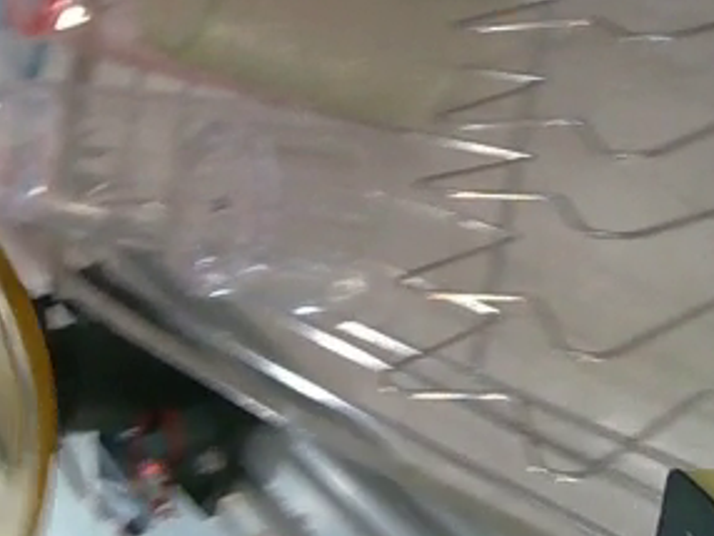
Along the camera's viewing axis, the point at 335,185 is 39 centimeters out.
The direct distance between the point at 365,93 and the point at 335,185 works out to 4 centimeters.
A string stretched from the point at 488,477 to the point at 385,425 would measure 6 centimeters.
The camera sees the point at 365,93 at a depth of 38 centimeters.
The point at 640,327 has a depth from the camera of 37 centimeters.
